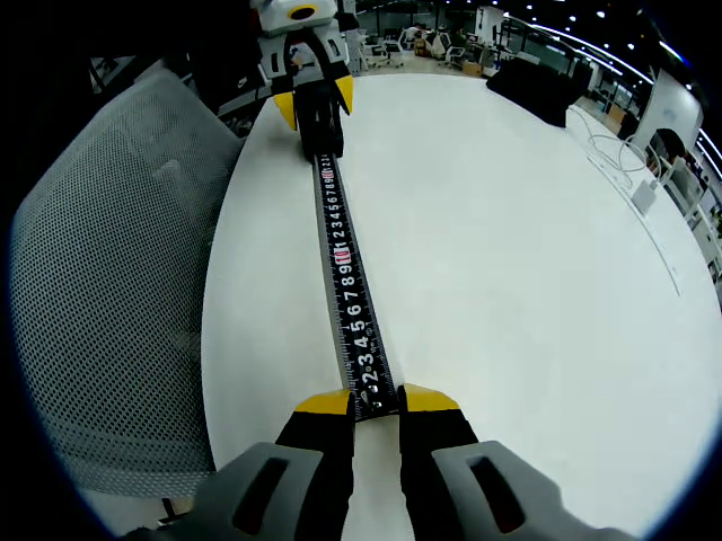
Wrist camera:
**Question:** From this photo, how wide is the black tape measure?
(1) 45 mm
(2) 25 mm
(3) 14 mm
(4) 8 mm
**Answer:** 2

